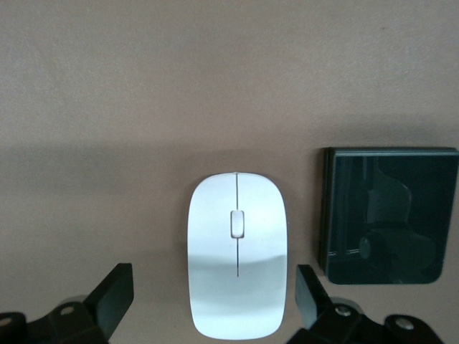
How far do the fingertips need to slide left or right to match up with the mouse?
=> 1.3cm right.
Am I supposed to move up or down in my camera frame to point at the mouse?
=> Up.
